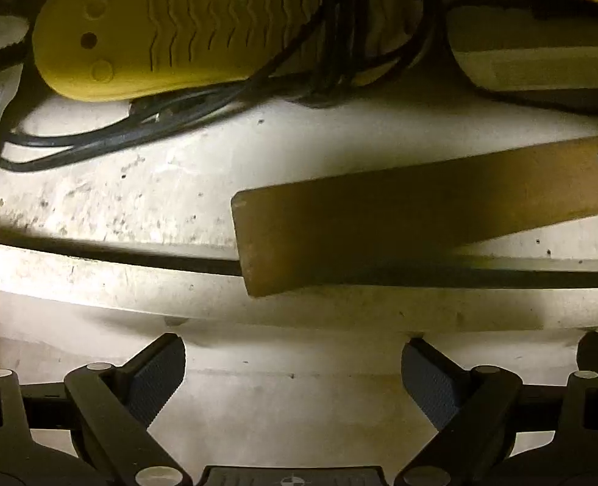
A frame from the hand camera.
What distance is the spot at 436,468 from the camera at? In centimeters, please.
6.3
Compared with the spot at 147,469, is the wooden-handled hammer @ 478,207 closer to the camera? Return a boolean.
false
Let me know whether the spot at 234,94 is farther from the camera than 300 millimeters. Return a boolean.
false
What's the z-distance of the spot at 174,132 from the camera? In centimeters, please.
16.6
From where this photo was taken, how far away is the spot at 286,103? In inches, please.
6.8
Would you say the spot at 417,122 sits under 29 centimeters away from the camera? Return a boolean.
true
